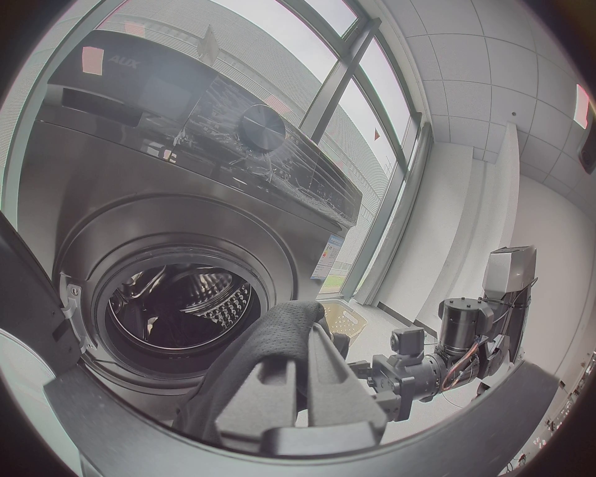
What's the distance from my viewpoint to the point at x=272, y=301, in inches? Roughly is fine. The distance from the camera to the point at x=272, y=301 is 13 in.
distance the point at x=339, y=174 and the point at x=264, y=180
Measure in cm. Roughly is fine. The 3D distance between the point at x=339, y=174 and the point at x=264, y=180 comes to 17 cm.
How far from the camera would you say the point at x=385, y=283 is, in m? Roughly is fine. The point at x=385, y=283 has a depth from the camera of 2.04 m.
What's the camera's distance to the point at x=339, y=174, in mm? From where the picture was taken, the point at x=339, y=174 is about 306 mm away.
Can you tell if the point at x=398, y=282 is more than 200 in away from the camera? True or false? false
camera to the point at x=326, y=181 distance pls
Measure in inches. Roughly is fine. Relative to the camera, the point at x=326, y=181 sits at a depth of 11 in.
